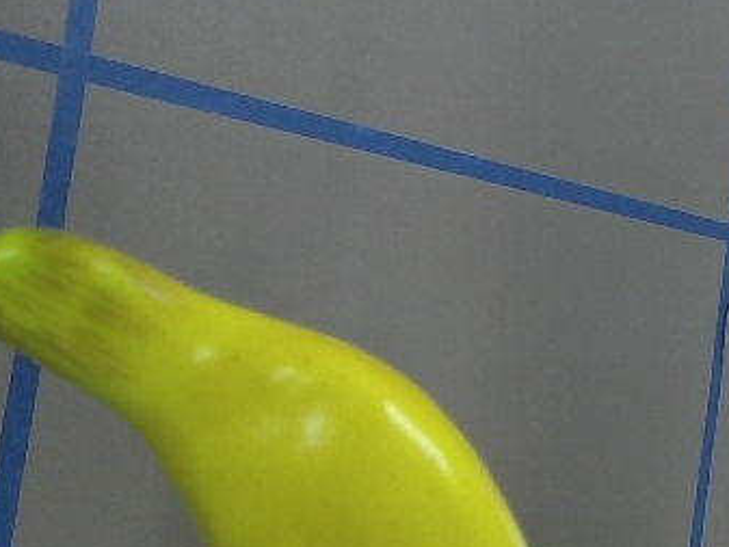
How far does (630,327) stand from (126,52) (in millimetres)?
305

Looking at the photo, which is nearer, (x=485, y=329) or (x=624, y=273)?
(x=485, y=329)

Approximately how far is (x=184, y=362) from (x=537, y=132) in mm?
371

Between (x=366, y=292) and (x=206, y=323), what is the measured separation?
0.290 m

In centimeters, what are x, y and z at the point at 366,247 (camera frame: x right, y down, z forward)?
(0.1, -1.1, 42.9)

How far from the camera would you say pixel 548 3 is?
484mm

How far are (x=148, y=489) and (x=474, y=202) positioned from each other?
0.195m

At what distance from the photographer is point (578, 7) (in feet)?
1.627

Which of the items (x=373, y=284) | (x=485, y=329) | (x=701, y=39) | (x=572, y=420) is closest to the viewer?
(x=373, y=284)

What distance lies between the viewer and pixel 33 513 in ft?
1.152

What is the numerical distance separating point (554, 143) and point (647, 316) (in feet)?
0.378

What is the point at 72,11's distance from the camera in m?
0.348

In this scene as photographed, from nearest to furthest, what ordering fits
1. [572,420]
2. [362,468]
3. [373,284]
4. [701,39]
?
[362,468]
[373,284]
[572,420]
[701,39]

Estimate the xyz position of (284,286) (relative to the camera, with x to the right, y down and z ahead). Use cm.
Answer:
(-3.2, 0.5, 40.6)

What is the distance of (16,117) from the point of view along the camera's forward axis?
0.339 metres

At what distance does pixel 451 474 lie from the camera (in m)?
0.139

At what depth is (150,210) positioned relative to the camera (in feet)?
1.213

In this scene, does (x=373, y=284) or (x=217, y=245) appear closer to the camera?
(x=217, y=245)

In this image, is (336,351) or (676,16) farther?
(676,16)

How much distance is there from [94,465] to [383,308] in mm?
141

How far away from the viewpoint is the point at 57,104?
1.137 ft

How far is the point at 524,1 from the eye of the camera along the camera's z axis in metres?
0.474

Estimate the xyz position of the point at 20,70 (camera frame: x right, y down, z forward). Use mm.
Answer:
(-117, -69, 338)
